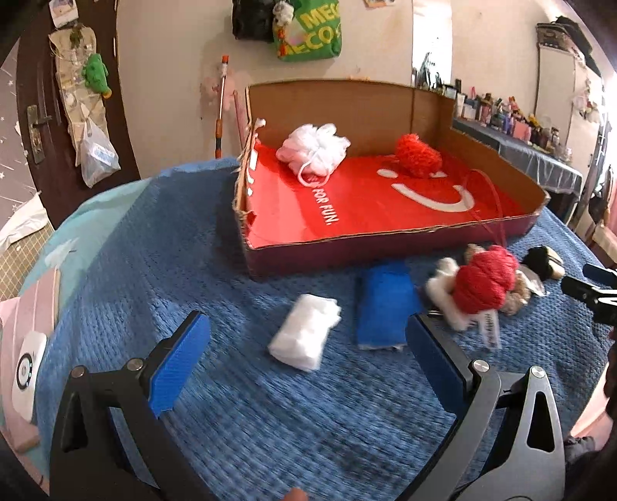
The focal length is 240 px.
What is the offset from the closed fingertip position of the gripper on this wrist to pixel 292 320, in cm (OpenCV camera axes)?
(-0.8, 1.0, 1.0)

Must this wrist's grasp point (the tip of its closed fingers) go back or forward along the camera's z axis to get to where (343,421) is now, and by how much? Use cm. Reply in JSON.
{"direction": "back", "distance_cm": 2.7}

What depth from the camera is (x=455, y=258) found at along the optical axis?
0.631 feet

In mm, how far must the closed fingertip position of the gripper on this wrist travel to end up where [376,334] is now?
51

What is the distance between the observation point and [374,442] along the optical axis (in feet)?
0.30

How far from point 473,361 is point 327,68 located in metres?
1.36

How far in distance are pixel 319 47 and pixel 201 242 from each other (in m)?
1.12

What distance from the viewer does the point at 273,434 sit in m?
0.10

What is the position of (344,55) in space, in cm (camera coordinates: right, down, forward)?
(20.1, -100.9, 95.1)

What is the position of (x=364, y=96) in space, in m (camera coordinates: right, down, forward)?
(0.095, -0.244, 0.323)

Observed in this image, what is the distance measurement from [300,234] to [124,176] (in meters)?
1.45

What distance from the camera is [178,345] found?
0.08 metres

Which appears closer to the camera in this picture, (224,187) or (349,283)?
(349,283)

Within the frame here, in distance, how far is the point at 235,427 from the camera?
0.323ft

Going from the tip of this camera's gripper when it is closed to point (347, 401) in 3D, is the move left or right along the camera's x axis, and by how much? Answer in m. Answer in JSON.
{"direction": "right", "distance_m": 0.024}

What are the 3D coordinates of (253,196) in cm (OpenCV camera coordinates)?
(-5.2, -4.9, 22.7)

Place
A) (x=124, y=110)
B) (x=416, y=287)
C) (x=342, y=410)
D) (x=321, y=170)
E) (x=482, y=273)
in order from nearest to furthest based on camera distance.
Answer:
(x=342, y=410), (x=482, y=273), (x=416, y=287), (x=321, y=170), (x=124, y=110)

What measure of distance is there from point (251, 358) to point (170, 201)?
25.5cm

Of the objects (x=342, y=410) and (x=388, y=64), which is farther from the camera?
(x=388, y=64)

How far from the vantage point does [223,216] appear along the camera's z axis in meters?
0.25

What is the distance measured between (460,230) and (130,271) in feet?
1.01

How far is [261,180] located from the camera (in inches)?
10.18

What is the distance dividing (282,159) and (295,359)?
0.26 meters

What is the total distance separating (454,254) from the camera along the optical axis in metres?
0.20

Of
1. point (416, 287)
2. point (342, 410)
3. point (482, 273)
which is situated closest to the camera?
point (342, 410)

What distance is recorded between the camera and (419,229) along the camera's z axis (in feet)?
0.54

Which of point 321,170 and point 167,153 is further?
point 167,153
